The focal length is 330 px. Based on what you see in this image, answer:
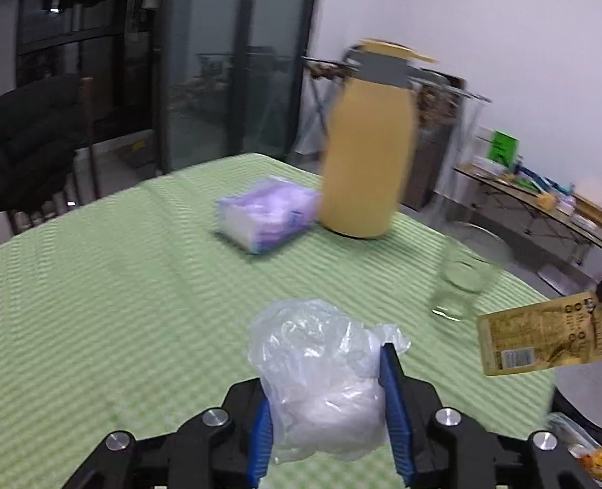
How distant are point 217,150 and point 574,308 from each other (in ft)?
8.025

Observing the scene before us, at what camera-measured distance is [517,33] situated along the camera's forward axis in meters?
1.566

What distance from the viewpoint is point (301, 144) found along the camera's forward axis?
2887mm

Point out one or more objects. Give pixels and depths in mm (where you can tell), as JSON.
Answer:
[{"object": "purple tissue pack", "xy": [268, 213], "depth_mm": 451}, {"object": "crumpled clear plastic bag", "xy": [322, 378]}, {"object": "empty glass", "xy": [463, 286]}, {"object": "green checked tablecloth", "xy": [90, 314], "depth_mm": 341}, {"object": "tall yellow jug", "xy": [368, 146], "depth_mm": 456}]

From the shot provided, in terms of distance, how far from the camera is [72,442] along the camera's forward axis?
0.207 m

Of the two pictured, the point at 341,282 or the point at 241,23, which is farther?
the point at 241,23

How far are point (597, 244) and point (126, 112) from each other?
160.69 inches

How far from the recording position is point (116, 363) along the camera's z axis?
0.290 meters

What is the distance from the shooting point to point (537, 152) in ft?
5.899

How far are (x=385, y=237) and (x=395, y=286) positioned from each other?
128 millimetres

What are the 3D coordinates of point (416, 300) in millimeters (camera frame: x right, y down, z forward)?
(152, 73, 417)

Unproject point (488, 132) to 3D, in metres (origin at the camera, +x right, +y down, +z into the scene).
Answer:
(1.309, -0.835, 2.006)

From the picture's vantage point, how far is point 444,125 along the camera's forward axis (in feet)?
6.291

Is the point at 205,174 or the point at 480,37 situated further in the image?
the point at 480,37

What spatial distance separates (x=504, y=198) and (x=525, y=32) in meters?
1.246

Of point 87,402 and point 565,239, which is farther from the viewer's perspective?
point 565,239

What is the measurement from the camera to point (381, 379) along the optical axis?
10.1cm

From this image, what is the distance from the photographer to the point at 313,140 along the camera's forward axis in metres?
2.930
